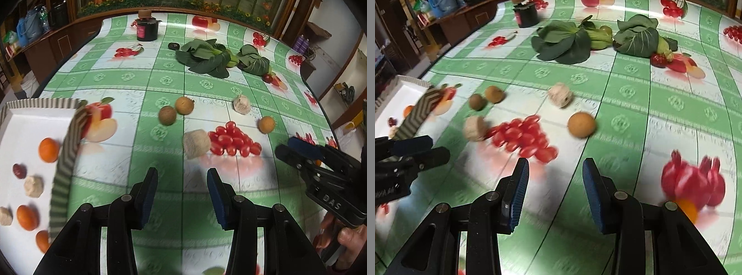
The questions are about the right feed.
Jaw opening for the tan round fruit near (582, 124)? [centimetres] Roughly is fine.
roughly 3 cm
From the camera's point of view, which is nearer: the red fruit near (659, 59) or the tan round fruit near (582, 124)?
the tan round fruit
